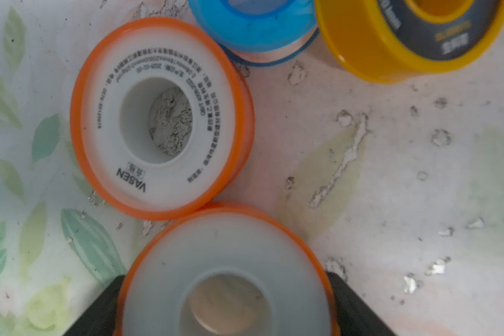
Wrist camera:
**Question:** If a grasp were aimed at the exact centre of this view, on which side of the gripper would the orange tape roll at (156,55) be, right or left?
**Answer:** Left.

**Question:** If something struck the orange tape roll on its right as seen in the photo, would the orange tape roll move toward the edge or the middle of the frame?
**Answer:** The edge.

